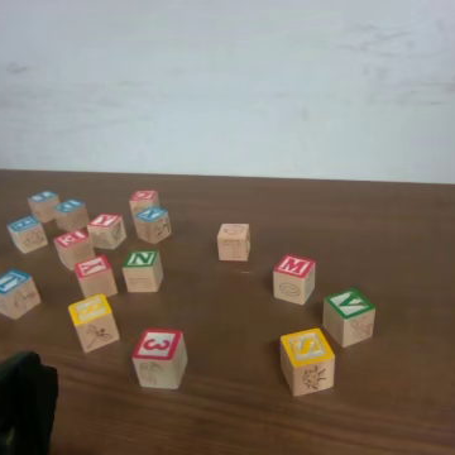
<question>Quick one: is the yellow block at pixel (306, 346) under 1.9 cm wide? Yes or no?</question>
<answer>no</answer>
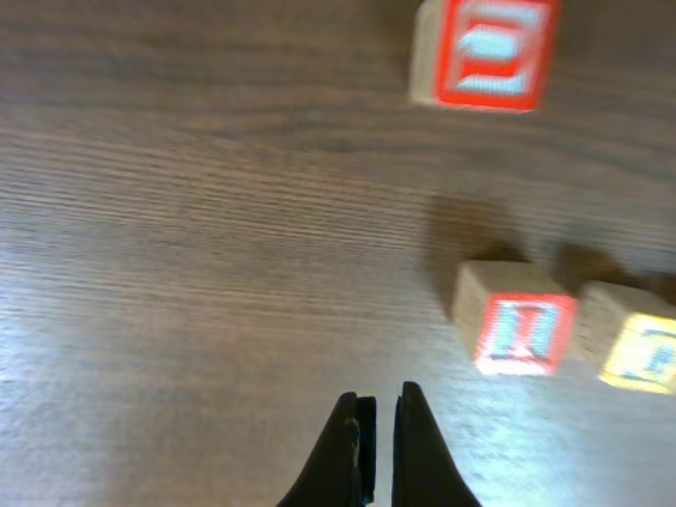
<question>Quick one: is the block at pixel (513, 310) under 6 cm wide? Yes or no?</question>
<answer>yes</answer>
